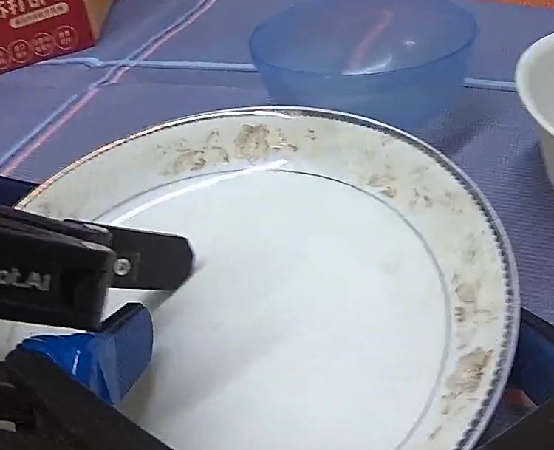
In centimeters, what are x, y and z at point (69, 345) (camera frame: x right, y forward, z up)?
(-4.4, 11.1, -2.6)

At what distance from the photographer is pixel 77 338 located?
0.375 feet

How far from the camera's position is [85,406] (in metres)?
0.073

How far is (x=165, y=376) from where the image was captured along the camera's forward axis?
0.143 meters

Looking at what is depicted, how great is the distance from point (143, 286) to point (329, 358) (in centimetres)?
5.6

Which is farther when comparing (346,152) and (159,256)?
(346,152)

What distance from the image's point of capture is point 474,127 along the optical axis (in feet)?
0.757

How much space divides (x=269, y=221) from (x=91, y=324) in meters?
0.073

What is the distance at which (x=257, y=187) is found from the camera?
0.643ft

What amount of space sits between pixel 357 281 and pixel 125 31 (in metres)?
0.326

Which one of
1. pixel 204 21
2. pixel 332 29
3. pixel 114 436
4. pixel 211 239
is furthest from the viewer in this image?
pixel 204 21

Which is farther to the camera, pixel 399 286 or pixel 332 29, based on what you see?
pixel 332 29

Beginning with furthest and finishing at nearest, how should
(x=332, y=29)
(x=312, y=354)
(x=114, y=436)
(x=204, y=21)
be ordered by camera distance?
(x=204, y=21) → (x=332, y=29) → (x=312, y=354) → (x=114, y=436)

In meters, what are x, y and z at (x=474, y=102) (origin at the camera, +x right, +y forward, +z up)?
(0.093, 0.245, 0.058)

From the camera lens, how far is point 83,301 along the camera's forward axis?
0.119 metres

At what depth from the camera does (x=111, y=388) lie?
4.43 inches

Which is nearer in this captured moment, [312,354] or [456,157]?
[312,354]

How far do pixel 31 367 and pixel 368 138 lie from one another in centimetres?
12.9

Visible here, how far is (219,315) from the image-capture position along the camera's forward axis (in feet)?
0.508

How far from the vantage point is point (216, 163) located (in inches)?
8.44

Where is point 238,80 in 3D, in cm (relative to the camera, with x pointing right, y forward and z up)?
(-2.2, 30.0, 8.0)

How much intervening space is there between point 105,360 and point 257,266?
0.207ft

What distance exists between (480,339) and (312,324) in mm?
46
